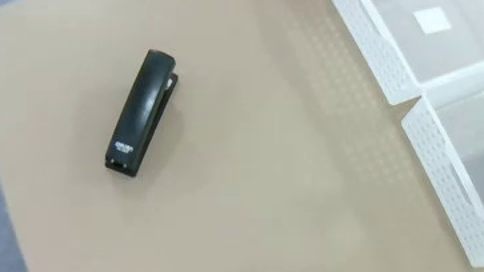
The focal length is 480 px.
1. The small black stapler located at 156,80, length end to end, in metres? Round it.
0.12 metres.
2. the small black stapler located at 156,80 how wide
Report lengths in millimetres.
35 millimetres.
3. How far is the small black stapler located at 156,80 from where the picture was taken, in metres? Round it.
0.44 metres.
